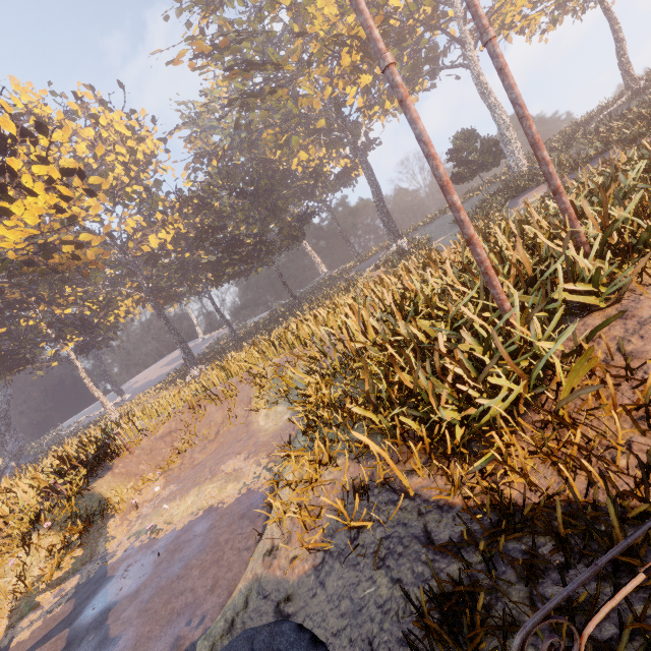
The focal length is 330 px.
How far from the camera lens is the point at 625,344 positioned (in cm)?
380

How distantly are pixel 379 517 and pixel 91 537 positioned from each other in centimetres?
946

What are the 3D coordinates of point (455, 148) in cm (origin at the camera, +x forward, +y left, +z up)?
(2948, -1175, 1608)

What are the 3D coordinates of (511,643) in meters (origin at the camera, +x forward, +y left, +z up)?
(2.17, -1.24, -2.12)

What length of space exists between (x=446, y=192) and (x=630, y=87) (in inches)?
1467

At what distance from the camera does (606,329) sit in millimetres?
4215

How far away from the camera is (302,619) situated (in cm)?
377

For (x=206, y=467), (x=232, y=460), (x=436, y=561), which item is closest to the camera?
(x=436, y=561)

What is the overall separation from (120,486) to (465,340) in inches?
440

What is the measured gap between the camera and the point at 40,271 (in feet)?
75.4

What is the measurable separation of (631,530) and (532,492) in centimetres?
80

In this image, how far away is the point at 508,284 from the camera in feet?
18.0

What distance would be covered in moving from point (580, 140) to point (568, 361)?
28.4m

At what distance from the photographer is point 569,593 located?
1.54 meters

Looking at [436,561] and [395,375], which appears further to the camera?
[395,375]

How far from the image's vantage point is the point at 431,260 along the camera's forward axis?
7.88 m

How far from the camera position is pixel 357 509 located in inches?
154

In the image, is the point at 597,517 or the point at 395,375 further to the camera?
the point at 395,375

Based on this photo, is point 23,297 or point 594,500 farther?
point 23,297

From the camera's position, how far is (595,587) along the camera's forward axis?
2.11m

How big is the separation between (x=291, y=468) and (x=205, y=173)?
39.3m

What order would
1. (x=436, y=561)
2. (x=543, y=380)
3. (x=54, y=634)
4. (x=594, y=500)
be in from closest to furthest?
(x=594, y=500) → (x=436, y=561) → (x=543, y=380) → (x=54, y=634)

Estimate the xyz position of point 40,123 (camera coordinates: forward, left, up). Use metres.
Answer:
(14.94, 13.09, 9.27)
